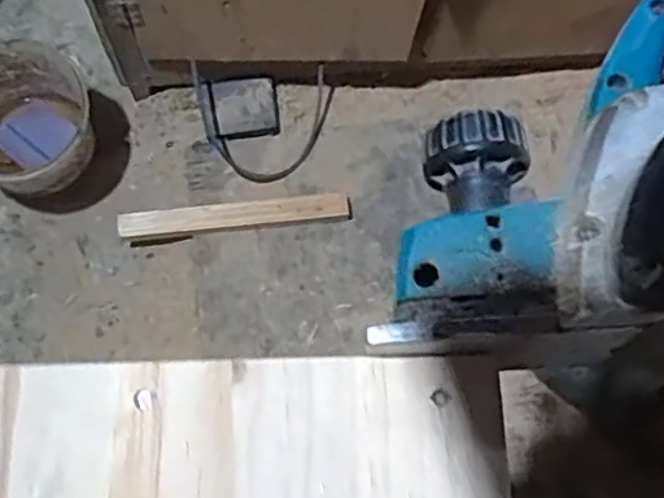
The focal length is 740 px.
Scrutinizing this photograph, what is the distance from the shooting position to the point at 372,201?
1169 millimetres

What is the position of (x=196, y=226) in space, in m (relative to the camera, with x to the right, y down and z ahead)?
(-0.206, -0.035, 1.117)

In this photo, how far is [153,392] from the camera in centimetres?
26.4

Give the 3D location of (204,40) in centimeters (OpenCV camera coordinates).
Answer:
(-17.9, -29.1, 102.8)

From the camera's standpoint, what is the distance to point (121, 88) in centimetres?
120.3

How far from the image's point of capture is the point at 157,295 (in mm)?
1134

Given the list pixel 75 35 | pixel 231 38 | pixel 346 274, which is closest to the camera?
pixel 231 38

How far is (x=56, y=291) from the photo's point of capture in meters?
1.127

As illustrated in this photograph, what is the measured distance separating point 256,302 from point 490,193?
844 millimetres

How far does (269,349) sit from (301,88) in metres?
0.420

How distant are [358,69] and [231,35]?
247mm

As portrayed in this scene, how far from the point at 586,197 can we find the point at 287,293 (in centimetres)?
89.1

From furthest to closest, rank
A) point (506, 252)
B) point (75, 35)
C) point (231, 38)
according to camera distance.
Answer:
point (75, 35), point (231, 38), point (506, 252)

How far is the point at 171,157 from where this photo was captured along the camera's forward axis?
1.199 meters

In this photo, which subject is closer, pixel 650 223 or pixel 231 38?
pixel 650 223

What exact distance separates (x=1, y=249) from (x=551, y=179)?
33.75 inches

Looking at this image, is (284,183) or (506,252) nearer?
(506,252)

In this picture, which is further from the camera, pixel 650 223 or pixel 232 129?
pixel 232 129

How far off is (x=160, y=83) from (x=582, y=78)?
68.9cm

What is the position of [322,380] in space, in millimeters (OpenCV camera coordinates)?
(-4, 47, 266)

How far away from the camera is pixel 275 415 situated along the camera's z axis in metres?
0.263

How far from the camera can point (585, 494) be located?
3.431 ft

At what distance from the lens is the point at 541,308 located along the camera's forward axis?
0.252 meters
